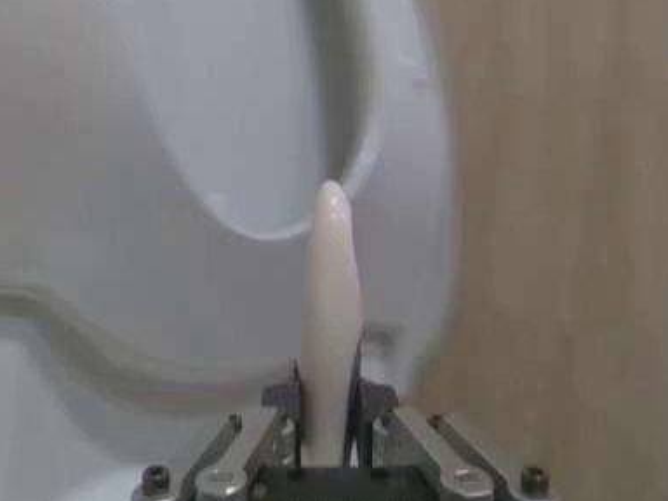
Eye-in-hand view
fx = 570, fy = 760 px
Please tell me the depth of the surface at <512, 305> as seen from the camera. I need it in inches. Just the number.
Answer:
28
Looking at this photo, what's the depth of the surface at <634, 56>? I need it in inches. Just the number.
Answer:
25
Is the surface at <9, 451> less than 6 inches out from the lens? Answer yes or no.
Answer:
no
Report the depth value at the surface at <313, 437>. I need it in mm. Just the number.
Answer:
176
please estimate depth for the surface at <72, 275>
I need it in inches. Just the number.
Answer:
10
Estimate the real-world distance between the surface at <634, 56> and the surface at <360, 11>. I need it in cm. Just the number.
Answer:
39
